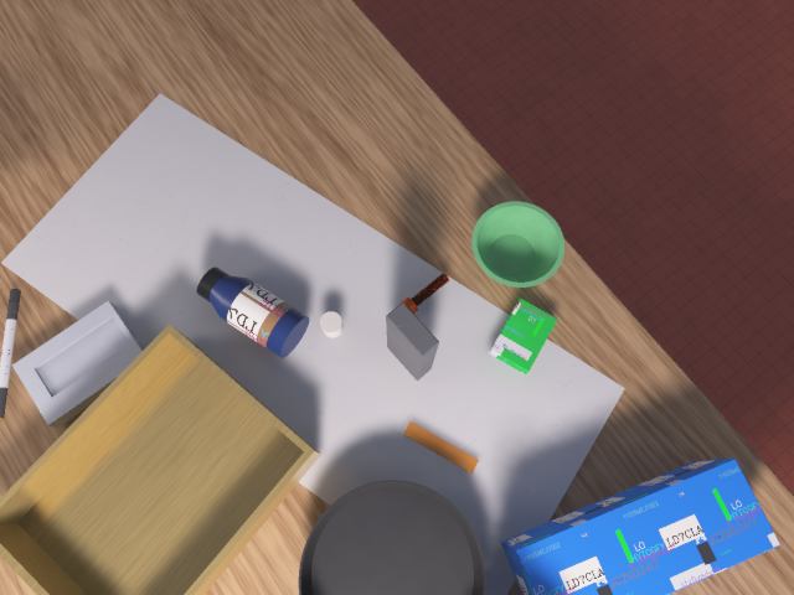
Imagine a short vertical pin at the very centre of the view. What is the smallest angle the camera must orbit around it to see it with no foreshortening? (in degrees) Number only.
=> 73
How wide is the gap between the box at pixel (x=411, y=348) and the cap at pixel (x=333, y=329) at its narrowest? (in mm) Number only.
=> 44
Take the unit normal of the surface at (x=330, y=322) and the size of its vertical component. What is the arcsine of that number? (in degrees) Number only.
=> 89
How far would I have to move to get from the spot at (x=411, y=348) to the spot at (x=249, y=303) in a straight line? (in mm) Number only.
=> 155
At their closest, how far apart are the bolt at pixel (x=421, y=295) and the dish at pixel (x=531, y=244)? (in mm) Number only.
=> 31
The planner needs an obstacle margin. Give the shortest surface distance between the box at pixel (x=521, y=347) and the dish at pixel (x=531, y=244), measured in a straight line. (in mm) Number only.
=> 12
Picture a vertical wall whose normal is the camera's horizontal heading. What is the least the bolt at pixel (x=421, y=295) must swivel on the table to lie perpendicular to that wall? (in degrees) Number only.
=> 49
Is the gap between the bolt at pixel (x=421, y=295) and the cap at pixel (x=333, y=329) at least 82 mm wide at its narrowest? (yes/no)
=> no
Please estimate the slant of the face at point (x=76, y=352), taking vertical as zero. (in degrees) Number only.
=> 89
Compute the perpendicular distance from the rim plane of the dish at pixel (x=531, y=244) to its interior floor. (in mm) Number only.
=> 30
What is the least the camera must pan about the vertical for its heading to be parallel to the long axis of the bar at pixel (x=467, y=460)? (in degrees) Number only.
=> 61
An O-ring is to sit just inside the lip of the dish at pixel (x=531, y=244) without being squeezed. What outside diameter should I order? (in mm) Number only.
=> 75
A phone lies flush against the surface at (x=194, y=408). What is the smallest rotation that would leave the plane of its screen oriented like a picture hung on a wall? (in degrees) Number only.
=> 90
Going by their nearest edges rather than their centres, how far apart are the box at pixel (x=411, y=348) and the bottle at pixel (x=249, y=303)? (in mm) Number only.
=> 73
